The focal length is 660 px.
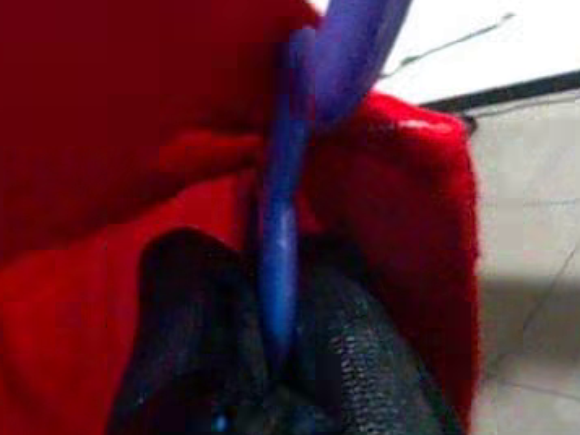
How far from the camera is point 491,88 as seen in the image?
55.9cm

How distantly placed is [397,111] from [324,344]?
3.2 centimetres

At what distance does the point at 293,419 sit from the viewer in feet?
0.20

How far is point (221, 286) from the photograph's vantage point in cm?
6.9

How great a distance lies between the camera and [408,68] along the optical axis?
70.8 cm

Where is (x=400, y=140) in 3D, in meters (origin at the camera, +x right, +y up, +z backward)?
(0.013, 0.009, -0.081)

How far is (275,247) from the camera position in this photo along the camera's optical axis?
7.4 centimetres

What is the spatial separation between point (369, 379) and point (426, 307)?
2.9cm

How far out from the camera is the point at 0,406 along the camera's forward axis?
0.424ft

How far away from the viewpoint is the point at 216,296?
6.7 centimetres

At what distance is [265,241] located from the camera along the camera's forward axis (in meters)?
0.07

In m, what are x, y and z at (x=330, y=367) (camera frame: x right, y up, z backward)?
(0.004, -0.015, -0.064)

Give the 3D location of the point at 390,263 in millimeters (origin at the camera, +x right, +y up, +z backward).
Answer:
(13, -6, -89)

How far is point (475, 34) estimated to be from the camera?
67.6cm
